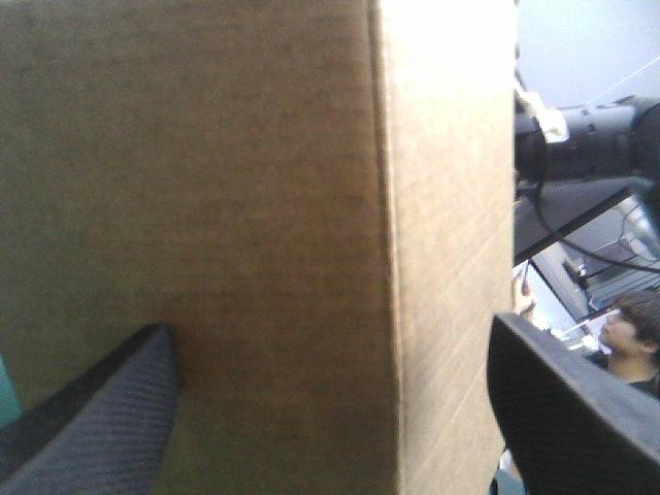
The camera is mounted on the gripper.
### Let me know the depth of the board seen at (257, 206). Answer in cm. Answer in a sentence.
From where the picture was taken, the board seen at (257, 206) is about 10.3cm away.

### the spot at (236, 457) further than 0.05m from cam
Yep

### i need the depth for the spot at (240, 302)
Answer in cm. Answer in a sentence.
Looking through the camera, the spot at (240, 302) is about 11.0cm away.

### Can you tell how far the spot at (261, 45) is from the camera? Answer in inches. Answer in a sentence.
The spot at (261, 45) appears at a camera distance of 3.7in.

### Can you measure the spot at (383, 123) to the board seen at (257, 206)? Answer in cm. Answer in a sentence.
The estimated distance from the board seen at (257, 206) to the spot at (383, 123) is 3.0cm.

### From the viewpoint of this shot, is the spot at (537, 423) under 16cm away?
Yep

